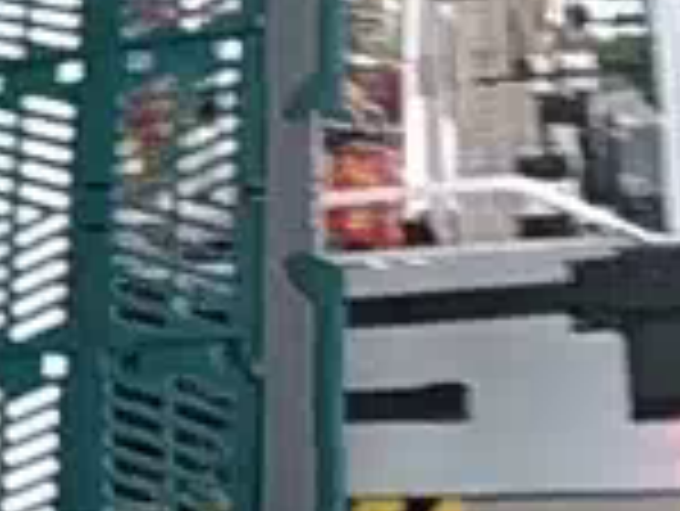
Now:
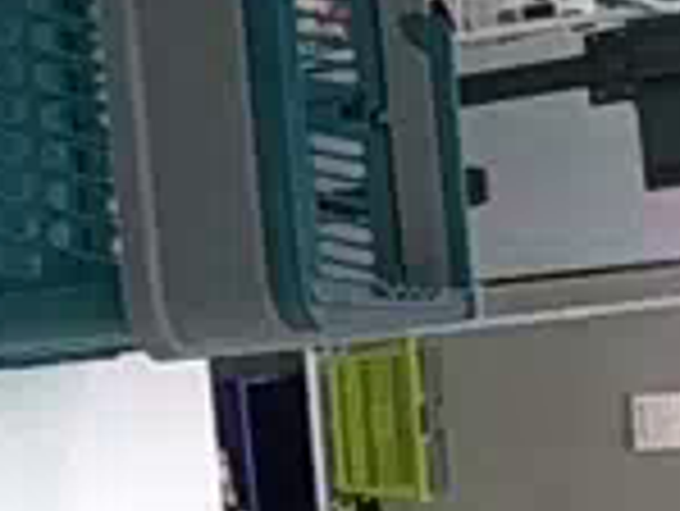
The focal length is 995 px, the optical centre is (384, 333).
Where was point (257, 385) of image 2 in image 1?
out of view
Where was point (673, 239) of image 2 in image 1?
[667, 469]
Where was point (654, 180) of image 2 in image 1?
[641, 411]
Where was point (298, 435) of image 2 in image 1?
out of view
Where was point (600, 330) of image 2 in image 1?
out of view
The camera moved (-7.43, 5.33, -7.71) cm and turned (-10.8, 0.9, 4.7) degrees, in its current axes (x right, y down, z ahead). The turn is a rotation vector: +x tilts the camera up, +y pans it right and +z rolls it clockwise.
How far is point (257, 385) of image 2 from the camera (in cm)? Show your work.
Same point in image 1: out of view, so can't triangulate
Depth ≈ 214.9 cm
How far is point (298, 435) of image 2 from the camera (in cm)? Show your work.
Same point in image 1: out of view, so can't triangulate
Depth ≈ 217.7 cm
